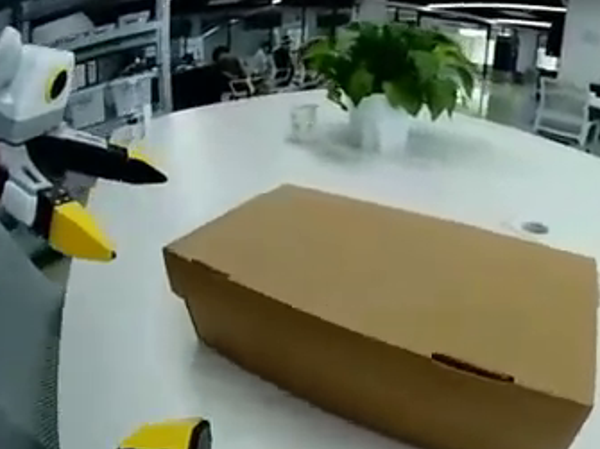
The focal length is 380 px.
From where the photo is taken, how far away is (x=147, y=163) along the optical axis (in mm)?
330

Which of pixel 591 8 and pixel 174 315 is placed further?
pixel 591 8

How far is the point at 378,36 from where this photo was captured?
66.7 centimetres

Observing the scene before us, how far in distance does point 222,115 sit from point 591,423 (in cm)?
143.9

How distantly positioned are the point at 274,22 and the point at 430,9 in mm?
2659

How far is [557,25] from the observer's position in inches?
164.93

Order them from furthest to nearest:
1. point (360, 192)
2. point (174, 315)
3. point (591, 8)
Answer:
1. point (591, 8)
2. point (360, 192)
3. point (174, 315)

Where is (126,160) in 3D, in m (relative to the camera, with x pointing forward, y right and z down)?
(0.317, -0.162, -0.058)

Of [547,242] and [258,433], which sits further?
[547,242]

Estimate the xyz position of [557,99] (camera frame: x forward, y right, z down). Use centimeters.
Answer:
(258.5, 211.9, -115.7)

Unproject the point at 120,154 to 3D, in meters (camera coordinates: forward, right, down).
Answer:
(0.314, -0.167, -0.063)

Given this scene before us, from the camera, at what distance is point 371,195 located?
583mm

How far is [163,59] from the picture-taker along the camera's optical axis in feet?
6.498

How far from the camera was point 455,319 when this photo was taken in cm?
18.2

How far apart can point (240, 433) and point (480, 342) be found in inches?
6.87

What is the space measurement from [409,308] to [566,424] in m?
0.104

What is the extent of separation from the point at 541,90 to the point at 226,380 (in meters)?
3.467

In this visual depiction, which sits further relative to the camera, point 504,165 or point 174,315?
point 504,165

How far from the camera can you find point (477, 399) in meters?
0.153

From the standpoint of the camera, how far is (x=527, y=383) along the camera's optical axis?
134 millimetres

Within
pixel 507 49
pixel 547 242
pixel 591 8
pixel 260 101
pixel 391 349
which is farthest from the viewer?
pixel 507 49

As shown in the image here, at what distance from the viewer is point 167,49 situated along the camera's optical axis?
1.967 metres

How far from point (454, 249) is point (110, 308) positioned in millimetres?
359
